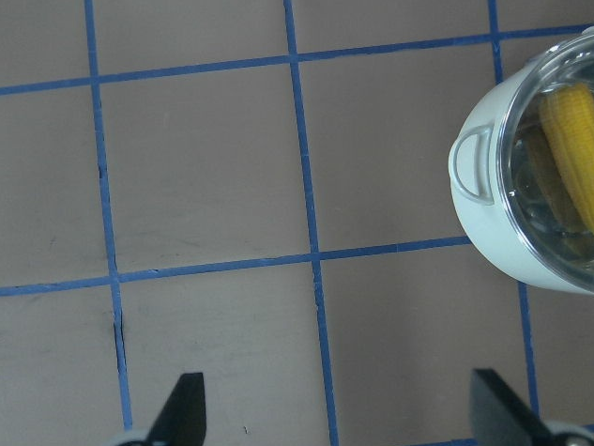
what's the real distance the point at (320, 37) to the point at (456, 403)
About 461 millimeters.
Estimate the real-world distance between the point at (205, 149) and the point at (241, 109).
About 64 millimeters.
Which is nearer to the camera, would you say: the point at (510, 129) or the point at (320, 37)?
The point at (510, 129).
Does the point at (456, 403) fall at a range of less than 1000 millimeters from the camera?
Yes.
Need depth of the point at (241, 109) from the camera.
About 516 millimeters.
